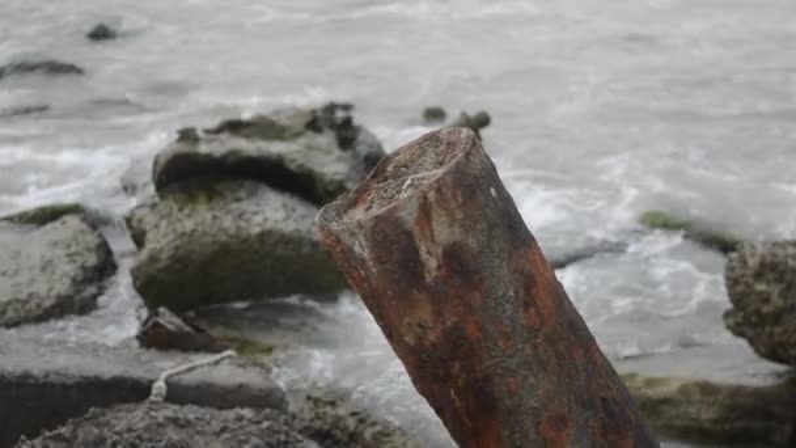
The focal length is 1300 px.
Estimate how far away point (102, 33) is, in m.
12.102
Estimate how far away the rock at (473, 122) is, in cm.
889.1
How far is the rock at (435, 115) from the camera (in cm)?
945.3
